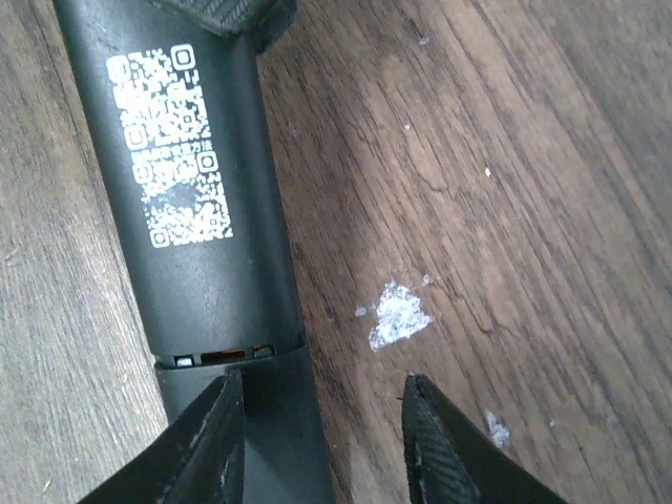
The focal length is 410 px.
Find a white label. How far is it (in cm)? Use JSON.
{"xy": [158, 91], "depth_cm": 8.3}
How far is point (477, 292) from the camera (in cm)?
12.2
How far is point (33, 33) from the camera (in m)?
0.144
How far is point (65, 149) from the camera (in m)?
0.138
